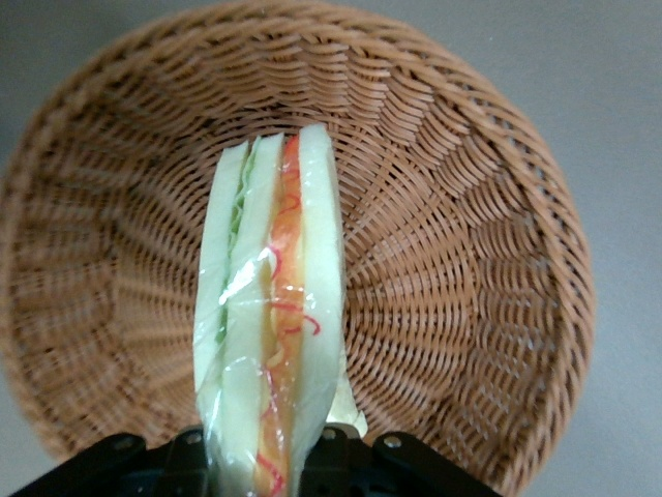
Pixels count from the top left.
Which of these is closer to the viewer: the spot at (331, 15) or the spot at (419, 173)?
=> The spot at (331, 15).
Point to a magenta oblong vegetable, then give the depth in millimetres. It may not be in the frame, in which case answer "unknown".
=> unknown
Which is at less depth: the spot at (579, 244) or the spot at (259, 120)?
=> The spot at (579, 244).
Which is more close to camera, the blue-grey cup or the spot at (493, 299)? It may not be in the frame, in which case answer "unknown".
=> unknown
